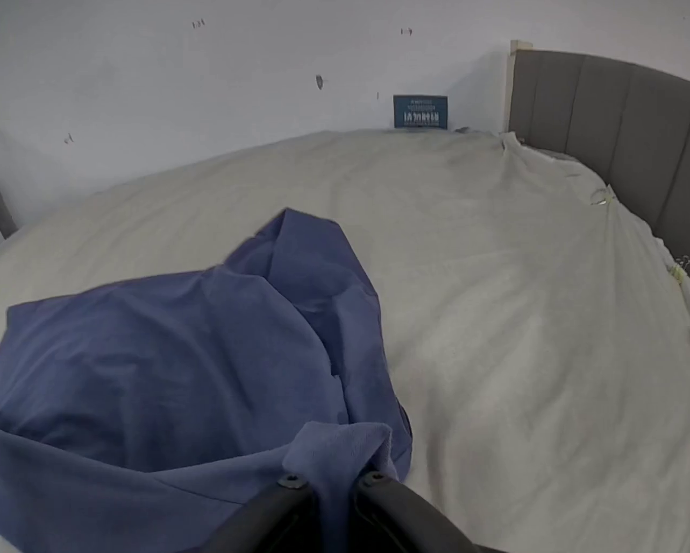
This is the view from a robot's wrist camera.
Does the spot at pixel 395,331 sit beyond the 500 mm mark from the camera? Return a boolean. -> False
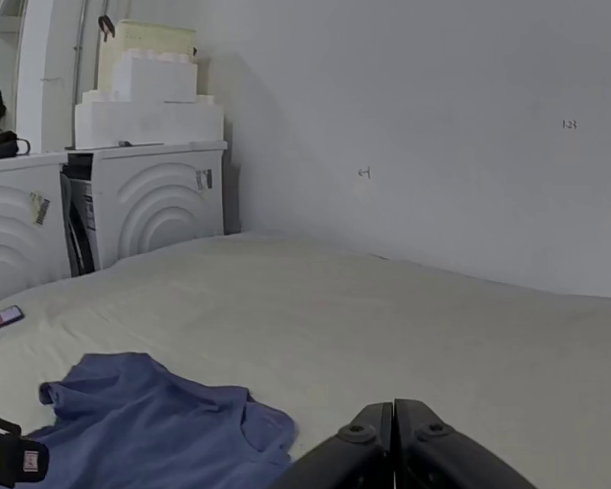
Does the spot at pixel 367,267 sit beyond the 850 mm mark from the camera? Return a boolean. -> True
